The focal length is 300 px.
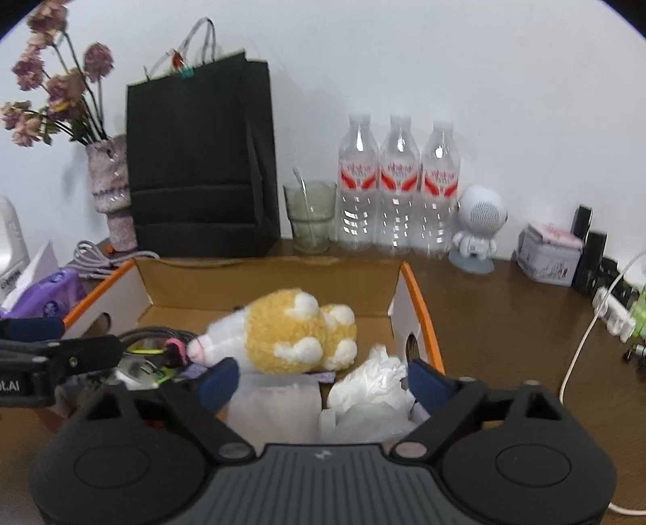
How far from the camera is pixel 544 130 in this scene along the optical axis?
0.353 meters

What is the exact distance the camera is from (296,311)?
0.199m

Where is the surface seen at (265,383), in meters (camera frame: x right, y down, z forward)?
(-0.042, 0.066, 0.205)

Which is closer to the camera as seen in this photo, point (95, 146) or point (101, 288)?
point (101, 288)

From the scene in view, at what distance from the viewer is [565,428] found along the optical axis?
0.165 feet

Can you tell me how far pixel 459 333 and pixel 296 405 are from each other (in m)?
0.218

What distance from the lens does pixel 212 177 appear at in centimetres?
40.8

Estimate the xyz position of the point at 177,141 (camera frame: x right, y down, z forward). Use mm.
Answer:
(-229, -234, 386)

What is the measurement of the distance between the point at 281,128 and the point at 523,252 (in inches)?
18.81

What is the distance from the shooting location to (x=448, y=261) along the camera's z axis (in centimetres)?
47.1

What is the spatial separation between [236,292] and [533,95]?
1.822 ft

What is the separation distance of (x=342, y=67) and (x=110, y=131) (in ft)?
1.767

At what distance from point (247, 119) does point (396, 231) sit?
0.289 metres

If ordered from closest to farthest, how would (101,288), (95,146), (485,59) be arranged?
(101,288)
(485,59)
(95,146)

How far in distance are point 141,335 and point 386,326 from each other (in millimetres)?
271

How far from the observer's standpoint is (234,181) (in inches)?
15.93

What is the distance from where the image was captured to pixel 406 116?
381mm

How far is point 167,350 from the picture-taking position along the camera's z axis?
0.239 meters

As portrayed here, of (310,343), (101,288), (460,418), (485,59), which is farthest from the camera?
(485,59)

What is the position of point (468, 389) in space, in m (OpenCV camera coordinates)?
(0.045, 0.031, 0.083)

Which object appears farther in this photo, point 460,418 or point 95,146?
point 95,146

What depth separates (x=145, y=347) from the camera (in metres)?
0.277

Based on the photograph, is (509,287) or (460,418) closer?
(460,418)
